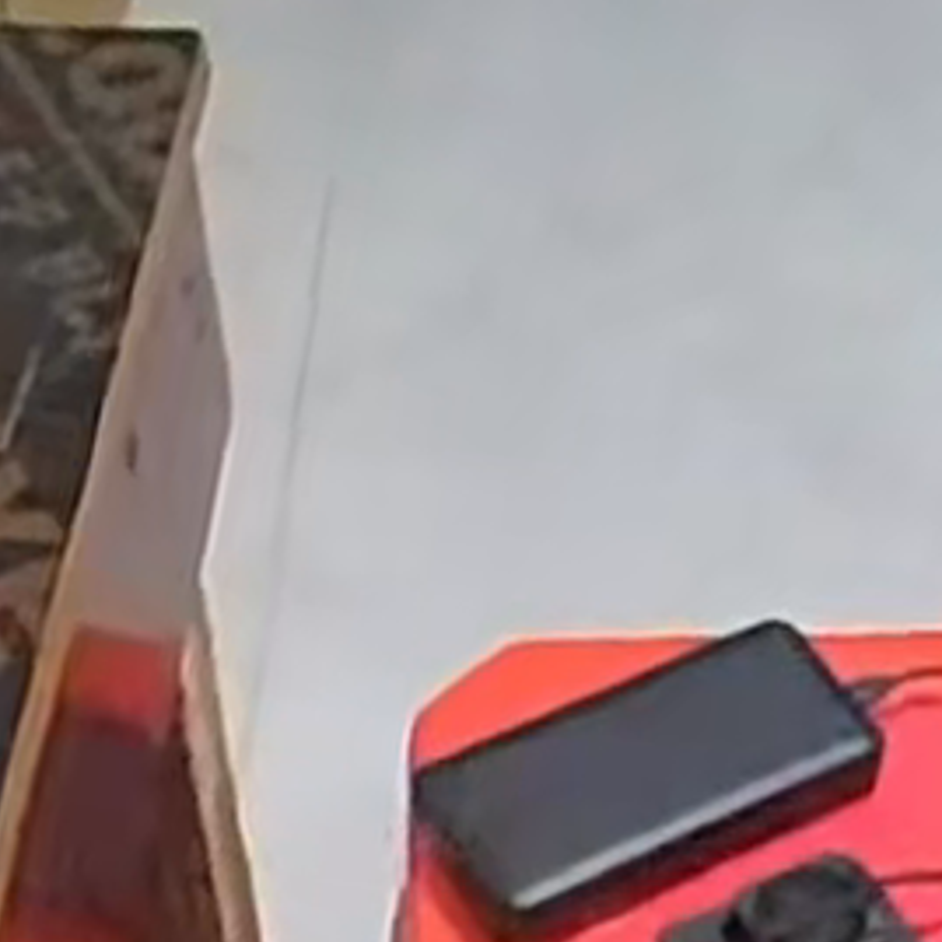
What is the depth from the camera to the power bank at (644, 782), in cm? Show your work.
Edges: (442, 870), (849, 687)
Real span across the line of sight ≈ 15.7 cm
Span in the image = √((849 - 442)² + (870 - 687)²) = 446 px
Focal length ≈ 2480 px
Distance from the camera = focal length × real span / span in the image = 2480 × 15.7 / 446 = 87.3 cm
